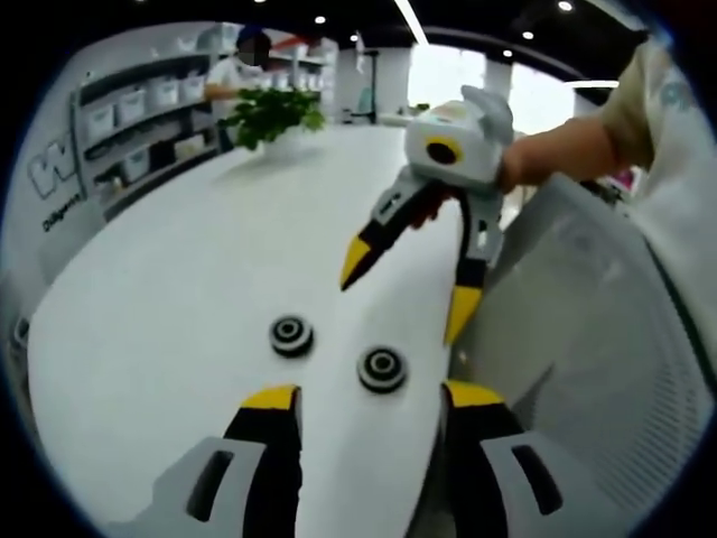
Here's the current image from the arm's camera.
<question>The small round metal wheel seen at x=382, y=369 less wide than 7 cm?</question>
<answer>yep</answer>
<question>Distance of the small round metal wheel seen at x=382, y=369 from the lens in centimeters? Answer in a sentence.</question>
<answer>I'd say 19.4 cm.</answer>
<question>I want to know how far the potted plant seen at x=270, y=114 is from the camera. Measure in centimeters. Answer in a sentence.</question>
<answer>Its depth is about 59.2 cm.</answer>
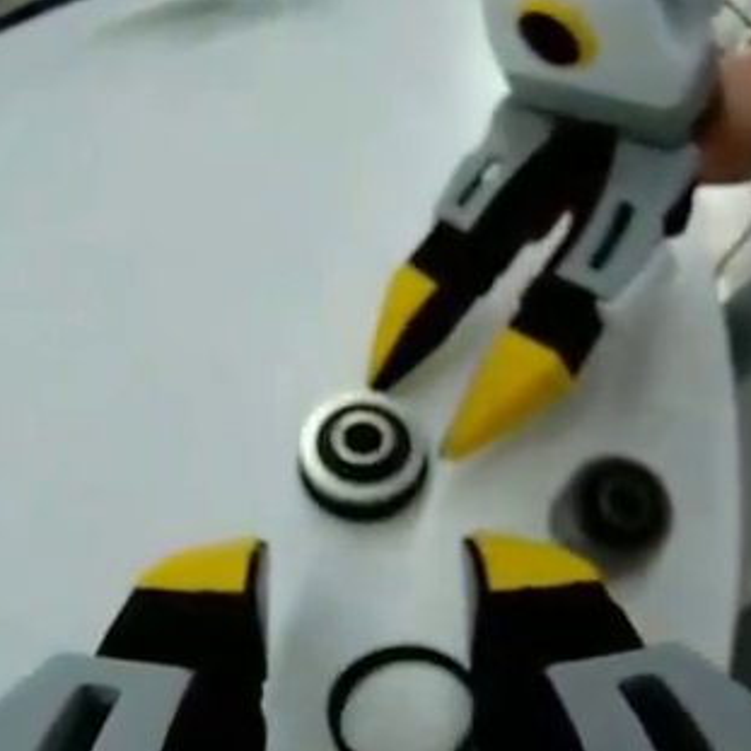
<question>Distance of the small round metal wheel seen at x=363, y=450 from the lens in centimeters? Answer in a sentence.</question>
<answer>I'd say 16.1 cm.</answer>
